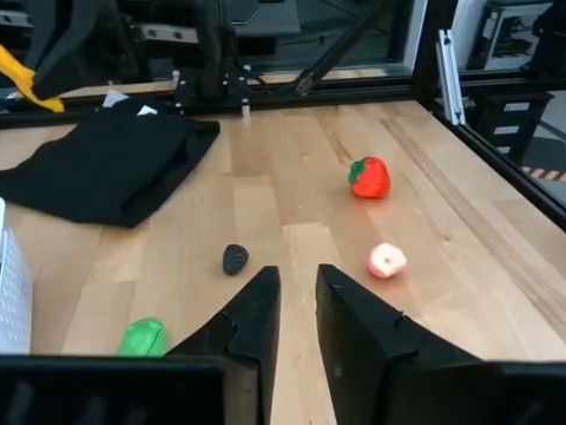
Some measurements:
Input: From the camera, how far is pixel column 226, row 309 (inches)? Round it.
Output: 3 in.
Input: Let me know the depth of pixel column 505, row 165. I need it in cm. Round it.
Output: 49 cm.
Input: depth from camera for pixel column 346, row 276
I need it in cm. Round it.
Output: 10 cm.
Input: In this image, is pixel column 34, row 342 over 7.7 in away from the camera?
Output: Yes.
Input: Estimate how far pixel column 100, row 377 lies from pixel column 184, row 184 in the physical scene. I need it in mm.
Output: 442 mm.
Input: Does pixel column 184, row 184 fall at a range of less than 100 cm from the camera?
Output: Yes.
